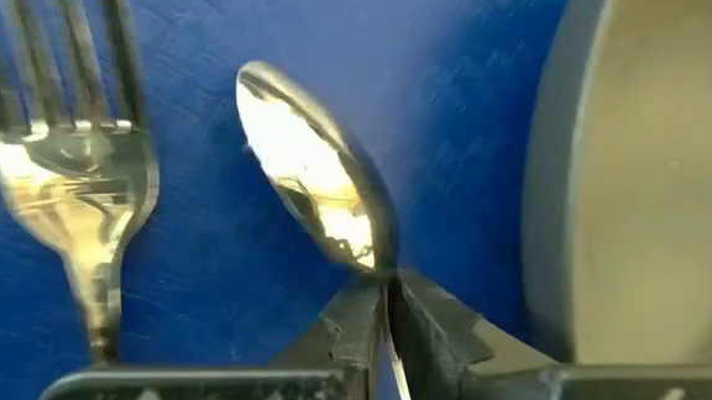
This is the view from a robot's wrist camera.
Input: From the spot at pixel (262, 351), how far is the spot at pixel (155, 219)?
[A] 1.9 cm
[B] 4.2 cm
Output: B
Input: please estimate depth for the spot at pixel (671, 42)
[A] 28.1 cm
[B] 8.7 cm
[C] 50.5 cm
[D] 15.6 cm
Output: D
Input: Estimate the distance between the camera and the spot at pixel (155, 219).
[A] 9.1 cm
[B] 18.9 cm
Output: A
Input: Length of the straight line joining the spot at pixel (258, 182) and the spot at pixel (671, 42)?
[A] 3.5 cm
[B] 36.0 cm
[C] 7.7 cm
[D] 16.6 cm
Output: D
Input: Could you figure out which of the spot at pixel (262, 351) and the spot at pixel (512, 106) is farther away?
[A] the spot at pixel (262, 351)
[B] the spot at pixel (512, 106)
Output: B
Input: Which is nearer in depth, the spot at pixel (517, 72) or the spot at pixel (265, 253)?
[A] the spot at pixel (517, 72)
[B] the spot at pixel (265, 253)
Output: B
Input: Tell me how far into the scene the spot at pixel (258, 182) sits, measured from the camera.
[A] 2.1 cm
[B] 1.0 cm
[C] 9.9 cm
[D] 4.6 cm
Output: C
